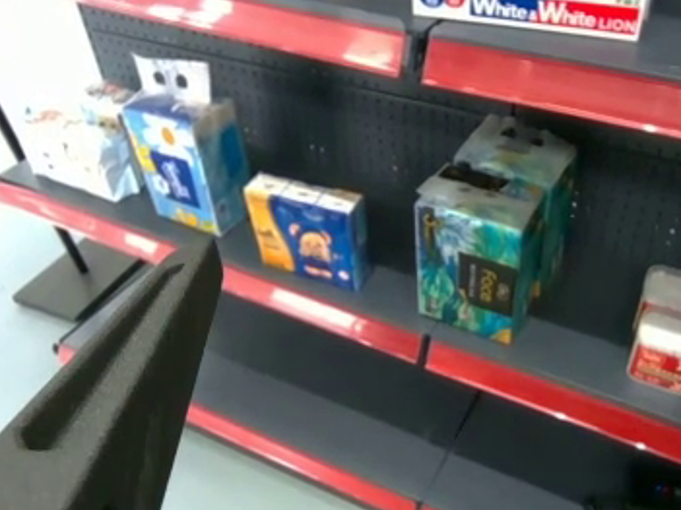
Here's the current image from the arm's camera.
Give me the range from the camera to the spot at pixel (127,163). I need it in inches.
41.4 in
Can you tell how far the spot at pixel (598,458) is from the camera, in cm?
100.3 cm
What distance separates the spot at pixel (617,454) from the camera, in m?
1.005 m
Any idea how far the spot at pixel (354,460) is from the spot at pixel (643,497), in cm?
46.6 cm
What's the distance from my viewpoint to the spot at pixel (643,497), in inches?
36.9 in
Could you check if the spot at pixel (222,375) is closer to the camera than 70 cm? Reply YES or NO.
NO
